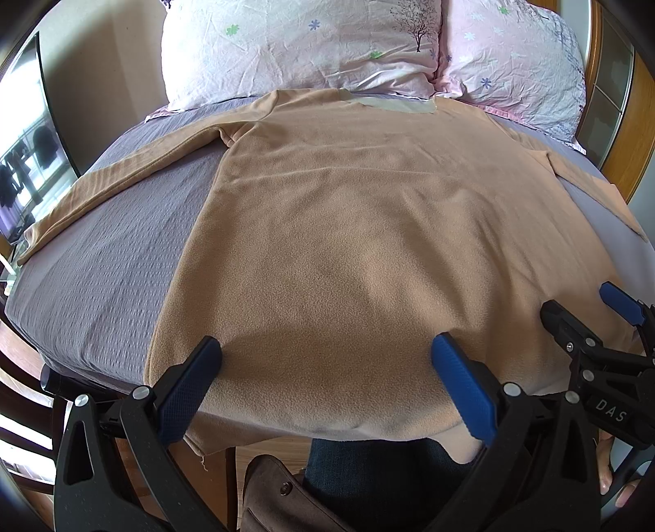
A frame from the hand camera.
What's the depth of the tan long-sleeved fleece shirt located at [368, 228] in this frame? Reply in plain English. 6.0 inches or so.
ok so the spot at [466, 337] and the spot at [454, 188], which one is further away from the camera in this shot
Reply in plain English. The spot at [454, 188] is further away.
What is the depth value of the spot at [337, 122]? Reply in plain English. 10.1 inches, roughly.
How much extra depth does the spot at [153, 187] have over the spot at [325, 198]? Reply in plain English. 1.4 inches.
